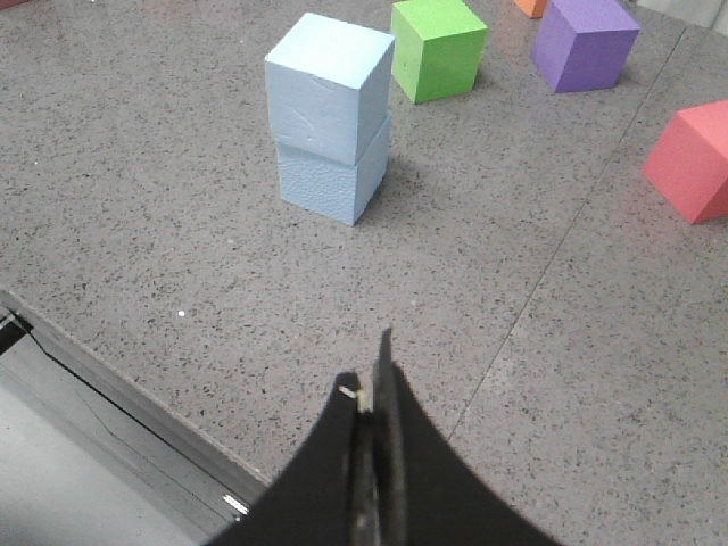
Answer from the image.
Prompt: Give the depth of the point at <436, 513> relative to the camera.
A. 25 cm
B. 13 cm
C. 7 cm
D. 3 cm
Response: C

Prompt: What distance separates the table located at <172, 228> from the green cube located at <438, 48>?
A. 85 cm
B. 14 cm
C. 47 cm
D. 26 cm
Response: D

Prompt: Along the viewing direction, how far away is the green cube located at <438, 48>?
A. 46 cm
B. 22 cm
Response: A

